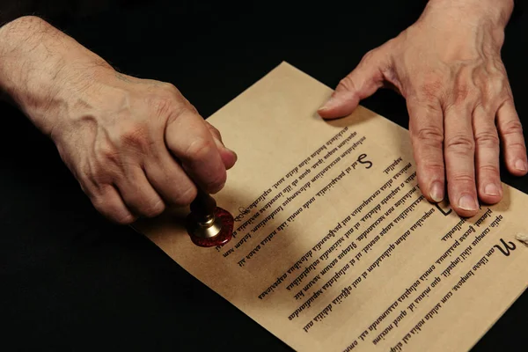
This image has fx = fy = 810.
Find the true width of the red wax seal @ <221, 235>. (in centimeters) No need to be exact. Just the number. 3
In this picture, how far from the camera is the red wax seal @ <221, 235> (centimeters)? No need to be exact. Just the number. 54
